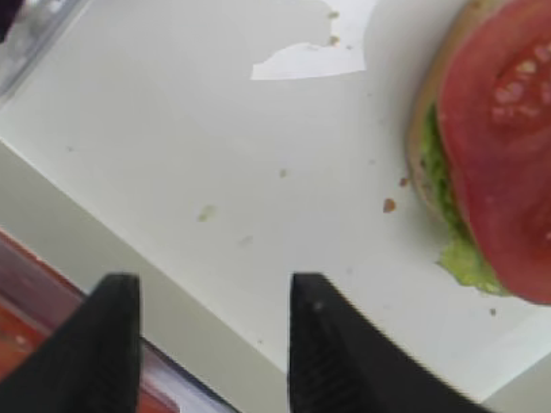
Would moving the gripper 3 centimetres in its pointing direction leave it still before the red tomato slice at (542,91)? Reply YES or NO.

YES

In the end effector frame, what up/down move lines me up with the red tomato slice at (542,91)? Reply in plain English.

2.9 centimetres up in the tool frame.

Is the target, the red tomato slice at (542,91), left or right of where the fingers are? Reply in plain English.

Hmm, right.

